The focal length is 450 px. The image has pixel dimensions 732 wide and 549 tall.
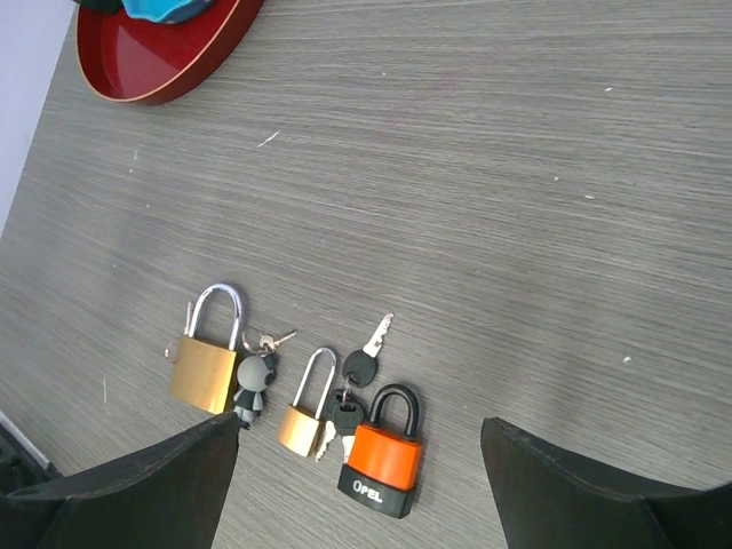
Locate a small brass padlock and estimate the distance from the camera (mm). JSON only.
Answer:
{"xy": [305, 424], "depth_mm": 307}

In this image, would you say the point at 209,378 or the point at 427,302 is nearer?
the point at 427,302

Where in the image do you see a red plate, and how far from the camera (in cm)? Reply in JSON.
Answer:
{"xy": [161, 69], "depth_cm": 39.4}

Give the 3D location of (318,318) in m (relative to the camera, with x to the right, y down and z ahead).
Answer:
(-0.035, 0.032, 0.322)

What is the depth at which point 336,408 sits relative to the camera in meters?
0.301

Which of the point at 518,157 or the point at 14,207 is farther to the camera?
the point at 14,207

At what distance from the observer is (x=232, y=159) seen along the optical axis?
1.162 feet

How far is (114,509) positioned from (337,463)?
0.879ft

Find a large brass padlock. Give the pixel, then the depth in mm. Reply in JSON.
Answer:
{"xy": [207, 368], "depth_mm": 350}

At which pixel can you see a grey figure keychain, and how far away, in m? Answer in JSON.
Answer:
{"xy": [254, 381], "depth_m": 0.328}

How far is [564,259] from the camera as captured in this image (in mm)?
242

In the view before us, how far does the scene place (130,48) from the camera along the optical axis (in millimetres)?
417

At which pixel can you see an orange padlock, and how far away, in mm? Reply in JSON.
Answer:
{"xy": [386, 459], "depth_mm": 269}

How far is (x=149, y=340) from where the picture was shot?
0.417 m

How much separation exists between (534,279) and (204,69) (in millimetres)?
299

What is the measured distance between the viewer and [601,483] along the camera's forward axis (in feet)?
0.246

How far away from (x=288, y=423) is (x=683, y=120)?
0.959ft

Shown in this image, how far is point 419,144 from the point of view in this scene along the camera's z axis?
27.8cm

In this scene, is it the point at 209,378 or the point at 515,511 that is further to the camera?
the point at 209,378

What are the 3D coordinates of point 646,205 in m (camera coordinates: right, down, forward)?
(0.139, -0.034, 0.222)

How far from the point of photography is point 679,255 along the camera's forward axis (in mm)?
216

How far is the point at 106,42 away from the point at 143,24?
5.6 cm
